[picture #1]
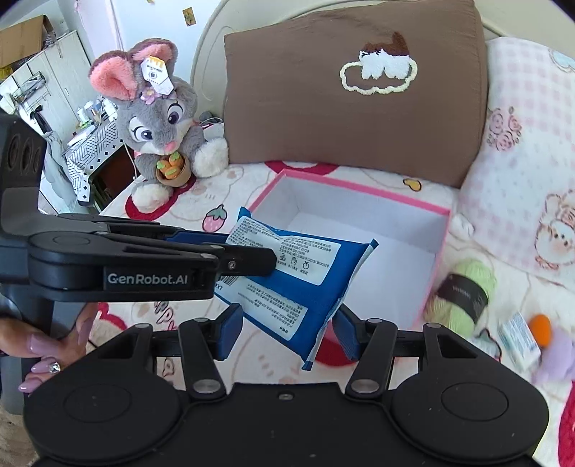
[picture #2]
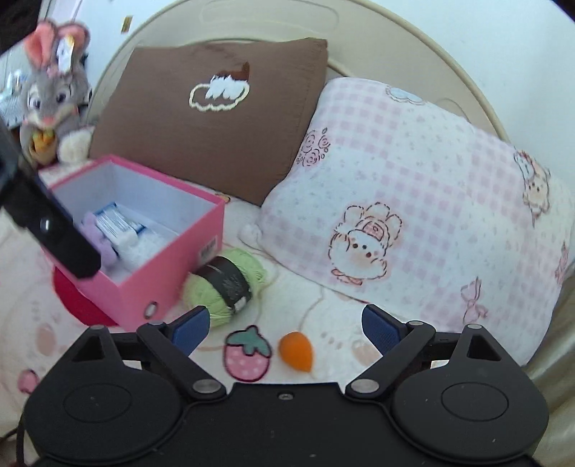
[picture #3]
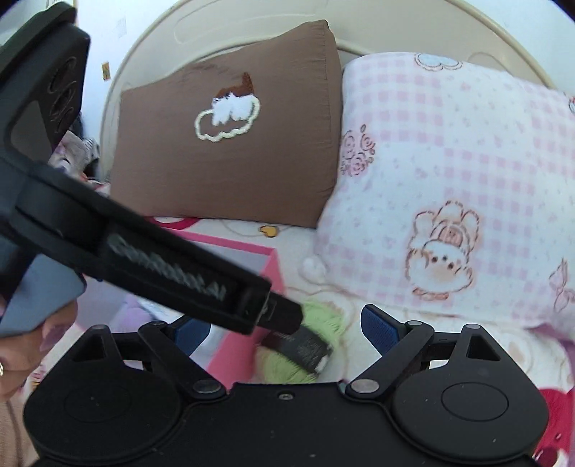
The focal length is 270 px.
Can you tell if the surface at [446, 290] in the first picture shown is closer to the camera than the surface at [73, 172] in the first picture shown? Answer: Yes
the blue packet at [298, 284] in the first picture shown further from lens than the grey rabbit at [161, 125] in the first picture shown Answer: No
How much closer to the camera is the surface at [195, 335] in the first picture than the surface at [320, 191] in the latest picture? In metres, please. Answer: 0.325m
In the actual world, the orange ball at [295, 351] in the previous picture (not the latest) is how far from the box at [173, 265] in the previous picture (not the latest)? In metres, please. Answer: 0.170m
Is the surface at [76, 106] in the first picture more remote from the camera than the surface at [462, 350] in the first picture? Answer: Yes
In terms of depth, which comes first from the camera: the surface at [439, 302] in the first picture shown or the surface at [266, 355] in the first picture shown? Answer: The surface at [439, 302] in the first picture shown
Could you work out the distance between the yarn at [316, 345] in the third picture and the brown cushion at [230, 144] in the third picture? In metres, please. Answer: 0.334m
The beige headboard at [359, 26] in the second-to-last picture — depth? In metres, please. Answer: 0.381m
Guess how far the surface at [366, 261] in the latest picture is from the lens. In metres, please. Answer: 0.330m
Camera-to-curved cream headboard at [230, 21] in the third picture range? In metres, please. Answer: 0.389m
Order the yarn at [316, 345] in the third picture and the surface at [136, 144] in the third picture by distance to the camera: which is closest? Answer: The yarn at [316, 345] in the third picture
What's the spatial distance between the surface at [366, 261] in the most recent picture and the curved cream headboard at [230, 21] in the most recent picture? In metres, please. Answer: 0.528m
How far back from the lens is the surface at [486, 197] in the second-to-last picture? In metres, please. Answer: 0.328m
